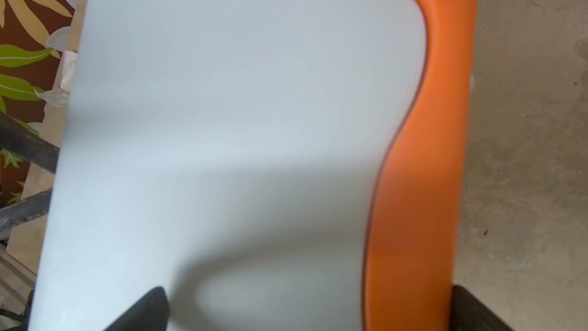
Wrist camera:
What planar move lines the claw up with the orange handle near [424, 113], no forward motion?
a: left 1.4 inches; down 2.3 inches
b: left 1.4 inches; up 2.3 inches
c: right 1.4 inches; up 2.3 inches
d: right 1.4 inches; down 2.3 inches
c: right 1.4 inches; up 2.3 inches
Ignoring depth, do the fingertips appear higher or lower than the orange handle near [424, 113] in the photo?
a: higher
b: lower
b: lower
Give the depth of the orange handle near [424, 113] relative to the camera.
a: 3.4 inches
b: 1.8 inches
a: 3.4 inches
